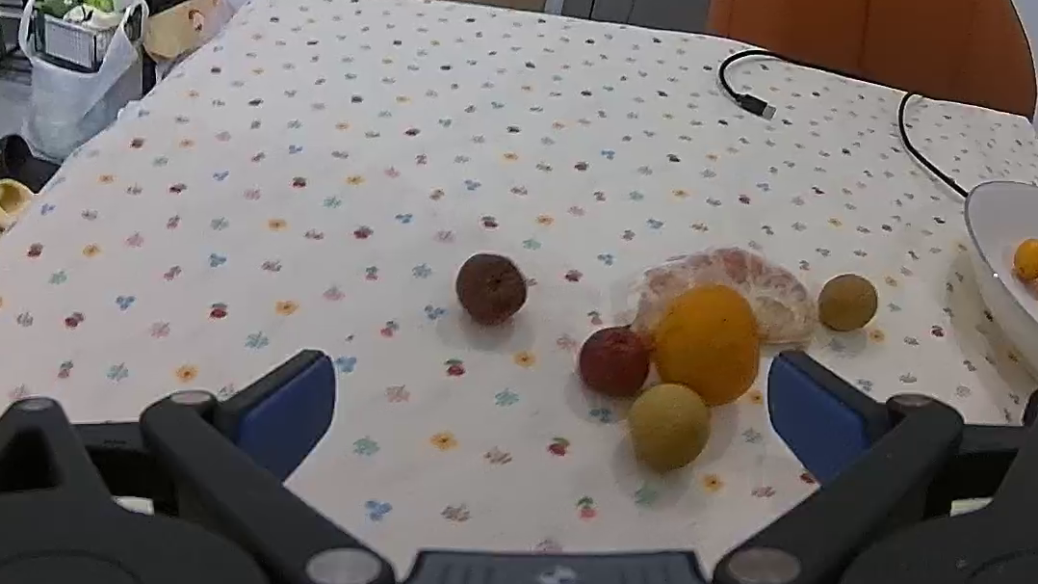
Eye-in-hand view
(1) Hey, how wide's the dark fruit seen at 490,286?
Solution: About 2.5 centimetres.
(2) What distance separates the plate seen at 1003,212 from the camera?
Solution: 36.4 centimetres or so.
(3) Find the distance between the dark fruit seen at 490,286 and the camera.
Solution: The dark fruit seen at 490,286 sits about 25.1 centimetres away.
